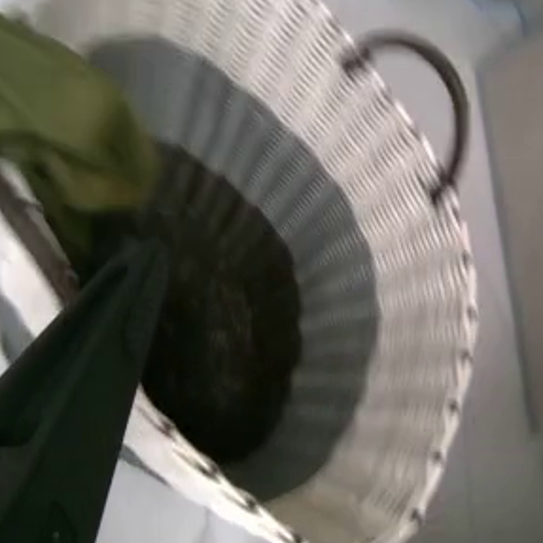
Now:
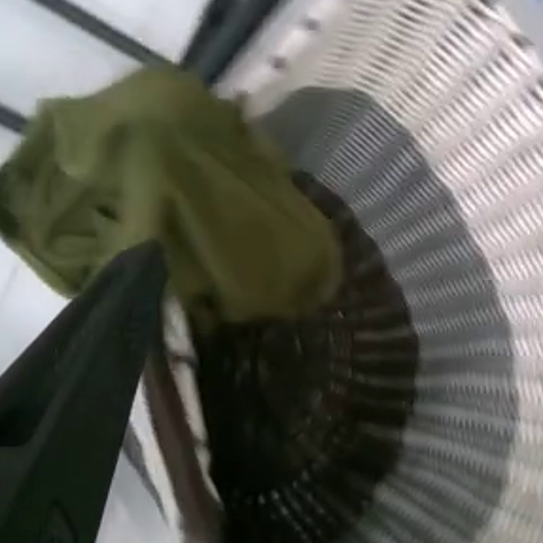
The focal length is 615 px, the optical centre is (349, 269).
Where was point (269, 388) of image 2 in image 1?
[178, 342]
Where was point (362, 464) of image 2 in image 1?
[276, 371]
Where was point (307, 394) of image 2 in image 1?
[213, 336]
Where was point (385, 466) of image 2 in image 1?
[293, 362]
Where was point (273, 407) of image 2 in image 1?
[187, 357]
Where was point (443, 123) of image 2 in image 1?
[225, 40]
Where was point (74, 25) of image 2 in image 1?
out of view
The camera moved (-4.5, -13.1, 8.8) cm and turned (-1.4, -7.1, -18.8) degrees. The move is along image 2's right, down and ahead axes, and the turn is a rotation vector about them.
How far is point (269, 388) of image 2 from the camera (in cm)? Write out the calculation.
In image 1: (178, 342)
Lens distortion: small
Corrected for the turn = (178, 342) rotated by (1.4, 7.1, 18.8) degrees = (245, 280)
Shift in y = 280 - 388 = -108 px
Pixels from centre = 280 - 269 = 11 px
Depth = (focal length × move down - pixels from centre × move ahead) / shift = (615 × (-13.1) - 11 × 8.8) / (-108) = (-8056.5 - 96.8) / (-108) = -8153.3 / (-108) = 75.5 cm
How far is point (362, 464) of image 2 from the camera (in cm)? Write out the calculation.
In image 1: (276, 371)
Lens distortion: small
Corrected for the turn = (276, 371) rotated by (1.4, 7.1, 18.8) degrees = (325, 339)
Shift in y = 339 - 464 = -125 px
Pixels from centre = 339 - 269 = 70 px
Depth = (focal length × move down - pixels from centre × move ahead) / shift = (615 × (-13.1) - 70 × 8.8) / (-125) = (-8056.5 - 616) / (-125) = -8672.5 / (-125) = 69.4 cm
